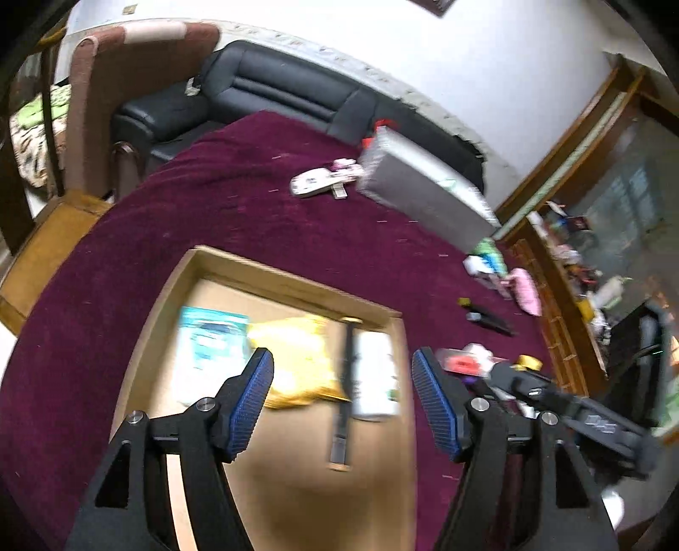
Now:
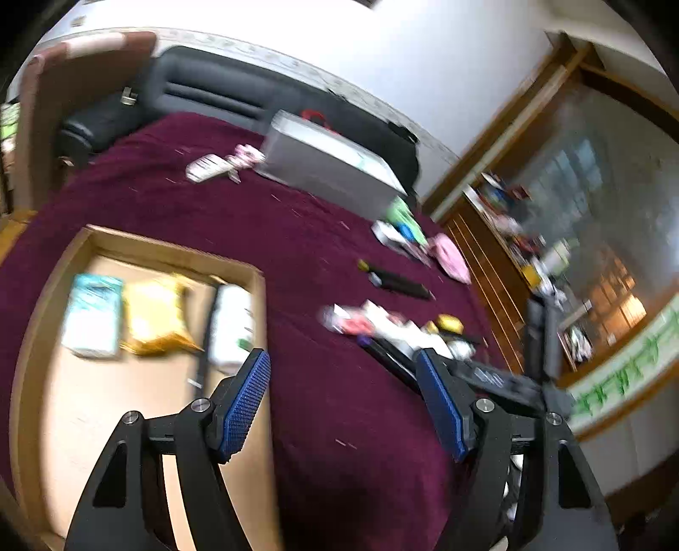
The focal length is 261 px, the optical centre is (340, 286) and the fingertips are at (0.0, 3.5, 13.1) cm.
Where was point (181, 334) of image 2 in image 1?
[332, 387]
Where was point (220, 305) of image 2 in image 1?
[360, 349]
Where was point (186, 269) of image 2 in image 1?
[316, 305]
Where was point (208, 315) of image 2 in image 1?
[346, 360]
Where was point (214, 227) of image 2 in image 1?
[330, 253]
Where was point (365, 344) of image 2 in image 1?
[470, 384]
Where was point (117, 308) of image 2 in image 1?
[245, 353]
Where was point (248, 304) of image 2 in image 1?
[389, 349]
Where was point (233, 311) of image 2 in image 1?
[376, 357]
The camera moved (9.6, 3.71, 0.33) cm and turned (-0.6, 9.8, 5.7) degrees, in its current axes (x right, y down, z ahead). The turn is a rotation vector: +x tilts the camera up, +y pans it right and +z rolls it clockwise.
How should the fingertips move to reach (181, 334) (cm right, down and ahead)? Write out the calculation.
Match in image 1: (332, 387)
Lens distortion: too large to triangulate
Depth ≈ 17.9 cm
Right of the camera ≈ -12.7 cm
Down from the camera ≈ 3.8 cm
Offset = (right, down, depth) - fingertips = (-12.7, 3.8, 17.9) - (0.0, 3.5, 13.1) = (-12.7, 0.3, 4.8) cm
Would the fingertips close on that exact spot? no
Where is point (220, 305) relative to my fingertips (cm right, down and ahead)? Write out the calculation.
Match in image 1: (360, 349)
Lens distortion: too large to triangulate
Depth ≈ 22.6 cm
Right of the camera ≈ -11.2 cm
Down from the camera ≈ 1.8 cm
Offset = (right, down, depth) - fingertips = (-11.2, 1.8, 22.6) - (0.0, 3.5, 13.1) = (-11.2, -1.7, 9.5) cm
Would the fingertips close on that exact spot? no
